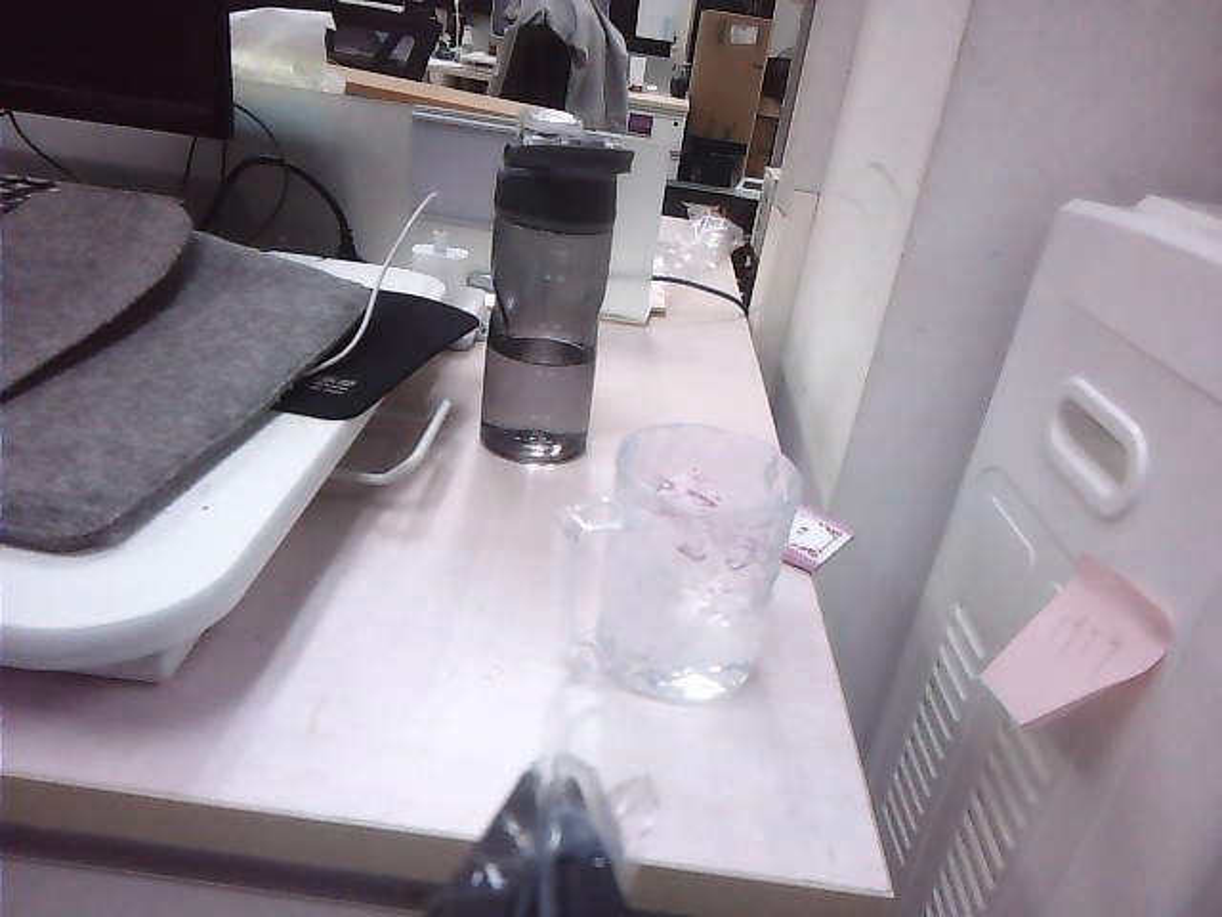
the dark tumbler located at (545,306) width, estimated (metres):
0.06
the dark tumbler located at (545,306) max extent (metres):
0.19
measured depth of the plastic mug located at (692,560) (metres):
0.34
